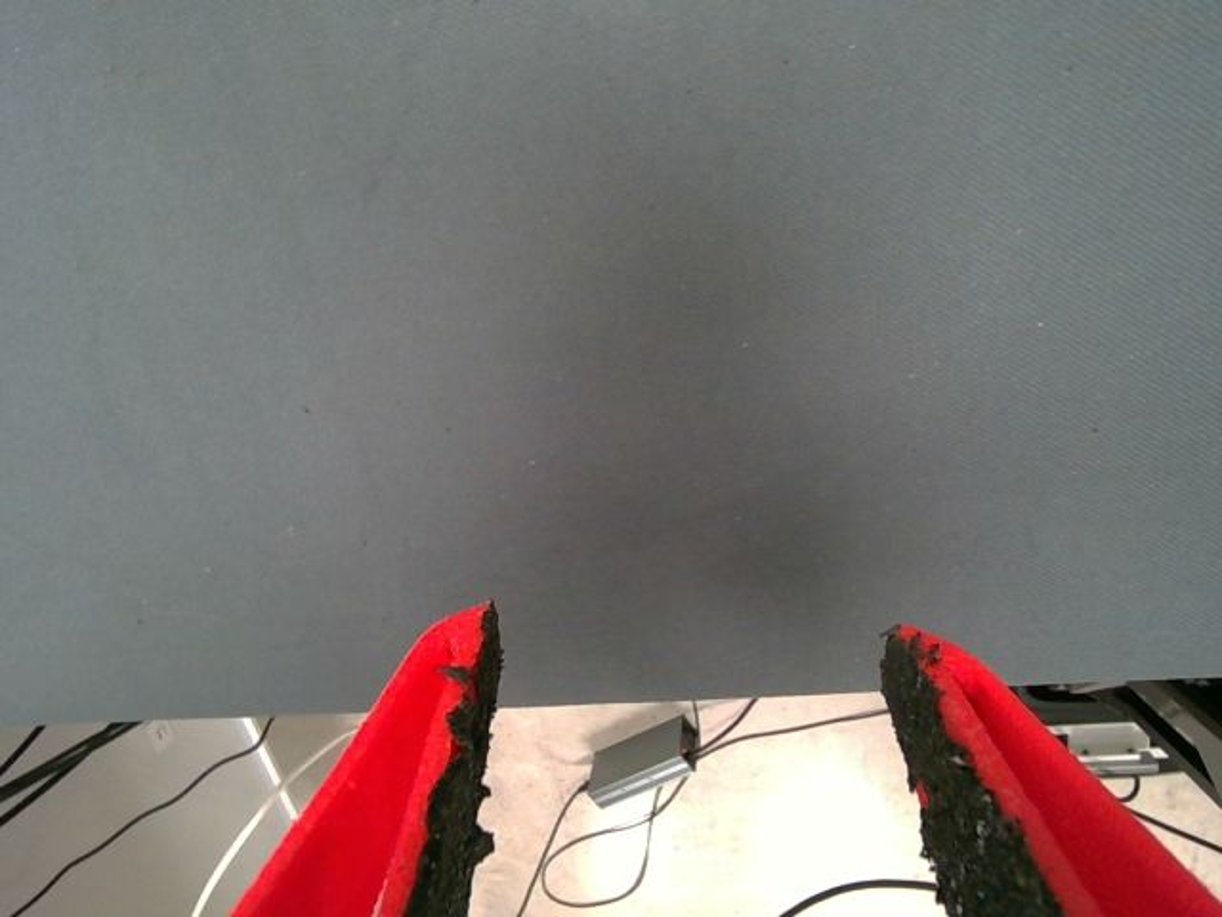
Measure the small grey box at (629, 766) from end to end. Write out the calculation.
Real size ≈ 23.4 cm
Endpoints: (589, 783), (695, 740)
Apparent size = sqrt((695 - 589)^2 + (783 - 740)^2) = 114 px
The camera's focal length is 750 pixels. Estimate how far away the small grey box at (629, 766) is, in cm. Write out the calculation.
Distance = focal length * real size / apparent size = 750 * 23.4 / 114 = 153.9 cm
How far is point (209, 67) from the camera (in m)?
0.167
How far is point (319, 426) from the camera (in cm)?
20.4
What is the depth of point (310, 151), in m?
0.173
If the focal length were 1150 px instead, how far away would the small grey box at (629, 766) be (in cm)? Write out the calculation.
Distance = focal length * real size / apparent size = 1150 * 23.4 / 114 = 236.1 cm
